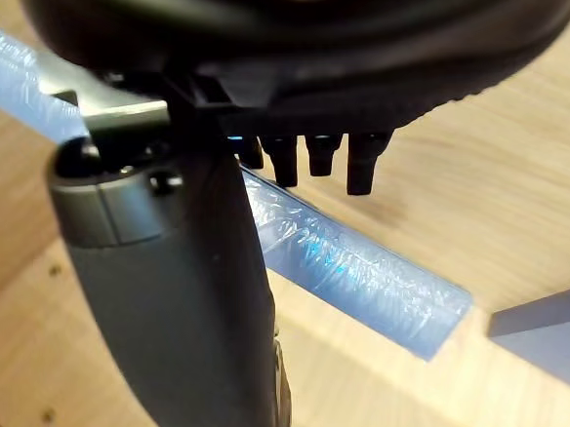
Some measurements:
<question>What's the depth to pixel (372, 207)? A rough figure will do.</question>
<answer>34 cm.</answer>
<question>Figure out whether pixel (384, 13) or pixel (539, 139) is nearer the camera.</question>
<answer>Pixel (384, 13) is closer to the camera.</answer>
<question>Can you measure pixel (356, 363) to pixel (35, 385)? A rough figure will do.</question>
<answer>Close to 33 cm.</answer>
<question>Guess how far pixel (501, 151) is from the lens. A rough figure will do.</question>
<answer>That's 23 cm.</answer>
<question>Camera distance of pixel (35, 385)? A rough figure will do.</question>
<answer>The camera is 30 cm from pixel (35, 385).</answer>
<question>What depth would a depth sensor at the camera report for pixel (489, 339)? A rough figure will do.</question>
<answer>Close to 31 cm.</answer>
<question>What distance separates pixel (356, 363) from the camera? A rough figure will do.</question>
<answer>30 cm, roughly.</answer>
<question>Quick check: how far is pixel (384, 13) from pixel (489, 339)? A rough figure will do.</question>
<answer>That's roughly 38 cm.</answer>
